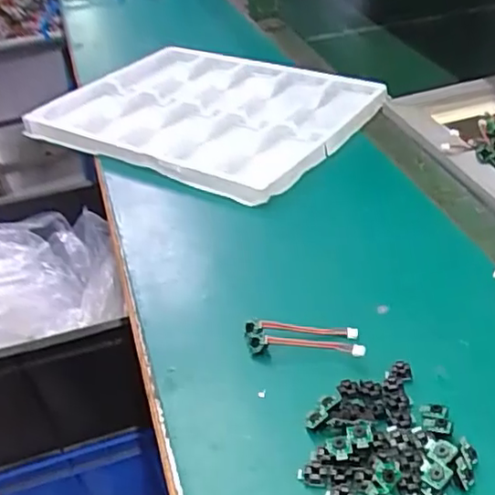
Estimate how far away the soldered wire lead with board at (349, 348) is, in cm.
46.1
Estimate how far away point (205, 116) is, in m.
0.77
